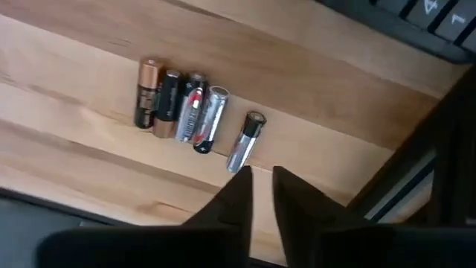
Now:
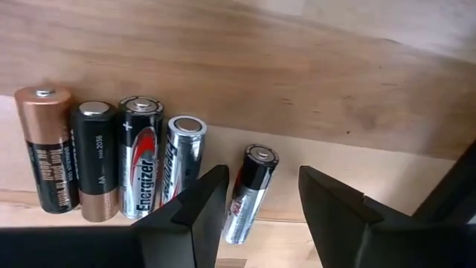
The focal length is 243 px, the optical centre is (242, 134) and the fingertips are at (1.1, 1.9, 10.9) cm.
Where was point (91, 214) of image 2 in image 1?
[158, 132]
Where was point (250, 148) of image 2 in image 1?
[250, 112]
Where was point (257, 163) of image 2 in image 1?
[252, 120]
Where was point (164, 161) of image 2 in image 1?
[203, 109]
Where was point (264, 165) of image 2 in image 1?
[257, 122]
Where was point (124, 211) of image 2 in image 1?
[175, 135]
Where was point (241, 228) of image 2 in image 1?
[238, 163]
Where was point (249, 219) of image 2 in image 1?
[244, 158]
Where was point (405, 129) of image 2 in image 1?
[354, 121]
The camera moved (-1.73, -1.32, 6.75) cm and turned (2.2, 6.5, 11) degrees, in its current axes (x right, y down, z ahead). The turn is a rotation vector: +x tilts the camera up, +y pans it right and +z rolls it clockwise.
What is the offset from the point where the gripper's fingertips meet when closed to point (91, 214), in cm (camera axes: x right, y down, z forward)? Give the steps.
Same point in image 1: (158, 132)
Lens distortion: small
Without the rotation = (158, 132) rotated by (-2.2, -6.5, -11) degrees = (128, 161)
Parallax in y = 161 − 214 = -53 px
Pixels from centre = 161 − 134 = 27 px
Depth = (focal length × move down − pixels from centre × move ahead) ÷ parallax = (243 × (-1.32) − 27 × 6.75) ÷ (-53) = (-320.76 − 182.25) ÷ (-53) = -503.01 ÷ (-53) = 9.5 cm
Right of the camera = (x − centre x) × depth ÷ focal length = (91 − 242) × 9.5 ÷ 243 = -5.9 cm
Down from the camera = (y − centre y) × depth ÷ focal length = (214 − 134) × 9.5 ÷ 243 = 3.1 cm
Offset = (right, down, depth) − fingertips = (-5.9, 3.1, 9.5) − (1.1, 1.9, 10.9) = (-7.0, 1.2, -1.4) cm
Would the fingertips close on that exact spot? no
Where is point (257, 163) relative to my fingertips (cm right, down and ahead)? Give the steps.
Same point in image 1: (252, 120)
Lens distortion: small
Without the rotation = (252, 120) rotated by (-2.2, -6.5, -11) degrees = (223, 130)
Parallax in x = 223 − 257 = -34 px
Pixels from centre = 223 − 242 = -19 px
Depth = (focal length × move right − pixels from centre × move ahead) ÷ parallax = (243 × (-1.73) − (-19) × 6.75) ÷ (-34) = (-420.39 − (-128.25)) ÷ (-34) = -292.14 ÷ (-34) = 8.6 cm
Right of the camera = (x − centre x) × depth ÷ focal length = (257 − 242) × 8.6 ÷ 243 = 0.5 cm
Down from the camera = (y − centre y) × depth ÷ focal length = (163 − 134) × 8.6 ÷ 243 = 1.0 cm
Offset = (right, down, depth) − fingertips = (0.5, 1.0, 8.6) − (1.1, 1.9, 10.9) = (-0.6, -0.9, -2.3) cm
Would the fingertips close on that exact spot? maybe
